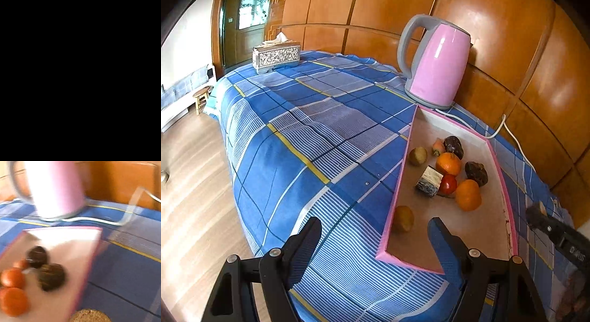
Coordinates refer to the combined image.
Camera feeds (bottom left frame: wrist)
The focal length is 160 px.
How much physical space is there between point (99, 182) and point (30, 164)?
0.770 feet

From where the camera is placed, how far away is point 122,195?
0.482 m

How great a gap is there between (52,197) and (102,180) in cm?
19.2

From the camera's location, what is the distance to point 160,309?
17.6cm

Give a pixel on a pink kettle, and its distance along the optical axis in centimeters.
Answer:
[50,177], 37.7 centimeters

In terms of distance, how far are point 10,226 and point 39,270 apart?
1.071 feet

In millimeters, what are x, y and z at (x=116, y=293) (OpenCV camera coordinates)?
(50, 71, 209)

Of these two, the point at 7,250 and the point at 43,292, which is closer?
the point at 43,292

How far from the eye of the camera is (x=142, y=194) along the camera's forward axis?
0.439 meters

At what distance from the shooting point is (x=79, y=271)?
0.247 m

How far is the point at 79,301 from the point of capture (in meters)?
0.204

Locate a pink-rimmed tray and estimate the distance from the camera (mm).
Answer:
(84, 273), 205 mm

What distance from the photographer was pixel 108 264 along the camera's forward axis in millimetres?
258

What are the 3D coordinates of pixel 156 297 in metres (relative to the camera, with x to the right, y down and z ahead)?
(0.107, 0.073, 0.195)

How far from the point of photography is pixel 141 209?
1.401ft

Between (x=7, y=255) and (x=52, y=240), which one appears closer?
(x=7, y=255)

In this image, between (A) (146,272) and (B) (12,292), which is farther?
(A) (146,272)

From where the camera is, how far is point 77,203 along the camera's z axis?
428 millimetres

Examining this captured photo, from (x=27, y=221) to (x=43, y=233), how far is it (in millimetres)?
173
